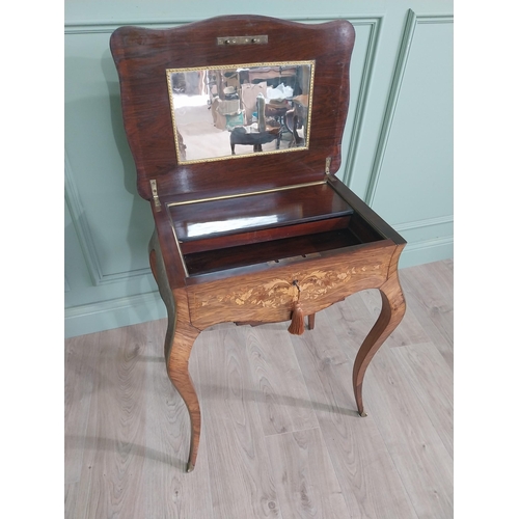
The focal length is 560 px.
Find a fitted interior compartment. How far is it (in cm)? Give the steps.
Pixel: (265, 228)
Opposite edges: (175, 235), (364, 220)
Apparent size = sqrt((364 - 175)^2 + (235 - 220)^2) = 190 px
True size ≈ 47.8 cm
Depth = focal length * true size / apparent size = 560 * 47.8 / 190 = 140.9 cm
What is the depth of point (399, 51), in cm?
163.5
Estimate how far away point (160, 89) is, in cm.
129.1
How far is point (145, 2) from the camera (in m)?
1.36
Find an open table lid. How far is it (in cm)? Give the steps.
Pixel: (230, 55)
Opposite edges: (123, 111), (347, 86)
Apparent size = sqrt((347 - 123)^2 + (111 - 86)^2) = 225 px
True size ≈ 53.9 cm
Depth = focal length * true size / apparent size = 560 * 53.9 / 225 = 134.2 cm
